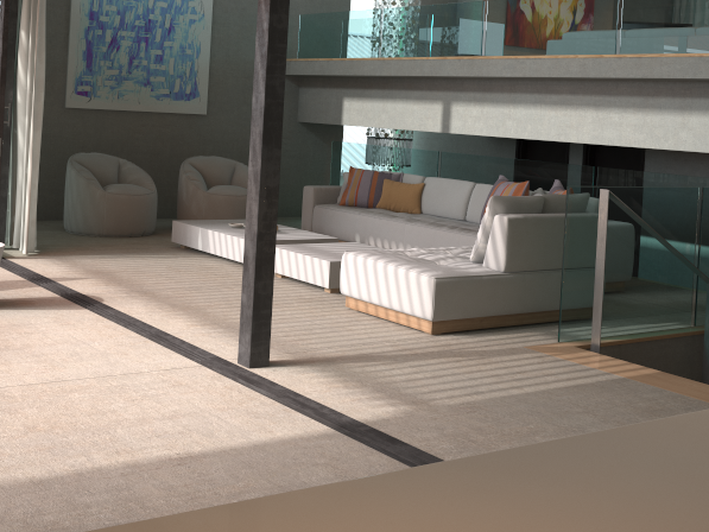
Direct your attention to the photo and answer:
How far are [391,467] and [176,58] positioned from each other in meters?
8.58

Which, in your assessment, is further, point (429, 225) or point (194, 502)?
point (429, 225)

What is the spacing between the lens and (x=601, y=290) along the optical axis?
21.4ft

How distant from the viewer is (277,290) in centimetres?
795

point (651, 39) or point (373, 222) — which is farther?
point (373, 222)

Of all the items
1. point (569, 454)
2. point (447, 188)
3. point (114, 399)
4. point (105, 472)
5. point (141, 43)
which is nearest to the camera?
point (569, 454)

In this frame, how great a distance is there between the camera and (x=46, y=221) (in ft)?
37.1

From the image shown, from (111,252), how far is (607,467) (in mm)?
8268

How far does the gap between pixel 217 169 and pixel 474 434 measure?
7.21m

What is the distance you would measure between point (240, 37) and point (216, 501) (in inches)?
368

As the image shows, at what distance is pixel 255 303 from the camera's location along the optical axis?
5543 mm

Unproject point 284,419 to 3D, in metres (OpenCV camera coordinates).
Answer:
(-0.31, 0.67, 4.81)

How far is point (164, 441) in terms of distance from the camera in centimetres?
442

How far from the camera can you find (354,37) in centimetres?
1190

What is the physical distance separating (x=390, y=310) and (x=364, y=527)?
575cm

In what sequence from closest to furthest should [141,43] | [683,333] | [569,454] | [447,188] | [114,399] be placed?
[569,454] < [114,399] < [683,333] < [447,188] < [141,43]

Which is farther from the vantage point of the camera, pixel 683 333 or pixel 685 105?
pixel 685 105

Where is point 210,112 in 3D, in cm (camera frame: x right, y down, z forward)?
(-171, -182, 1234)

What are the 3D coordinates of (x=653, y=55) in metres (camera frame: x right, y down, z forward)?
(2.41, -1.69, 8.30)

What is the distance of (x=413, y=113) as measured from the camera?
11230 mm

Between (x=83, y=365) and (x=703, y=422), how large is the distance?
4281 millimetres

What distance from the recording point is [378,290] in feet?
23.0

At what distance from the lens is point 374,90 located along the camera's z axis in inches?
463
